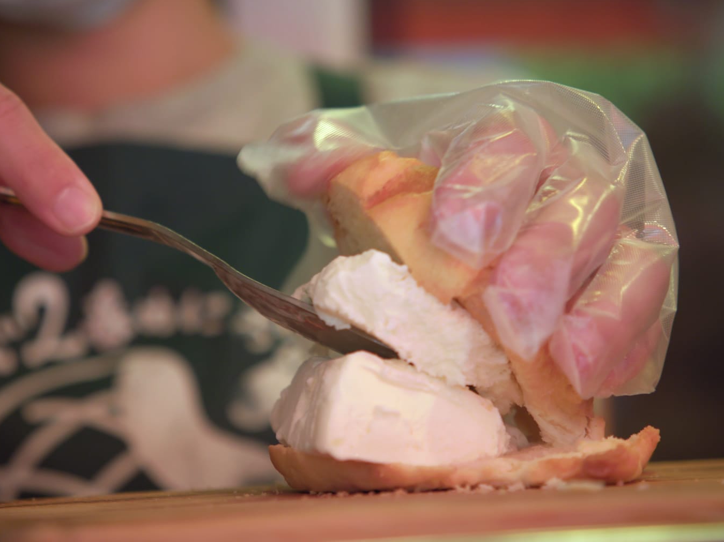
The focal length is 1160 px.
Input: Find the depth of the transparent plastic glove. Measure in metres.
Output: The depth of the transparent plastic glove is 0.321 m.
Input: Find the depth of the white cream filling located at (384, 413). Measure in metres.
Output: In this image, the depth of the white cream filling located at (384, 413) is roughly 0.314 m.
Input: What's the length of the vector from the transparent plastic glove located at (520, 213) to the surface at (587, 220), in metres?
Output: The direct distance between the transparent plastic glove located at (520, 213) and the surface at (587, 220) works out to 0.019 m.
Input: Depth to the surface at (371, 457), please. Measure in metres.
Output: In this image, the depth of the surface at (371, 457) is roughly 0.311 m.
